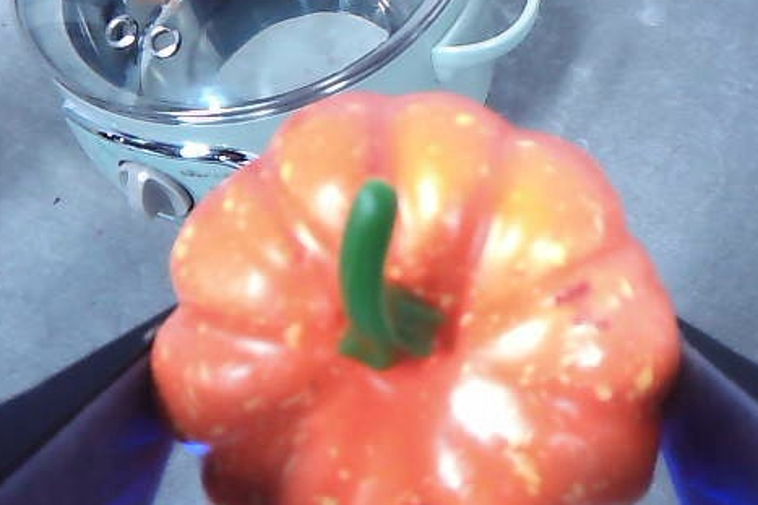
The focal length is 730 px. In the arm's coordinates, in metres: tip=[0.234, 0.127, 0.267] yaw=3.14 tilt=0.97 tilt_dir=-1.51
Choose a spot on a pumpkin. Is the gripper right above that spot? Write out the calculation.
Pumpkin: pixel (422, 348)
Where the gripper would land: (416, 324)
Error right in the picture ≈ 0.004 m
Error up in the picture ≈ -0.020 m
Picture right, in the arm's axes = (cos(yaw), sin(yaw)) = (cos(3.14), sin(3.14)) = (-1.000, 0.002)
Picture up, in the arm's axes = (-sin(yaw), cos(yaw)) = (-0.002, -1.000)
Move = error right · picture right + error up · picture up = 0.004 · (-1.000, 0.002) + (-0.020) · (-0.002, -1.000) = (-0.004, 0.020) m
Goal = tip + move = (0.234, 0.127) + (-0.004, 0.020) = (0.230, 0.147) m
Distance to move = √((-0.004)² + 0.020²) = 0.02040 m
Lined up (within 0.02 m)? 0.02040 ≥ 0.02, so no
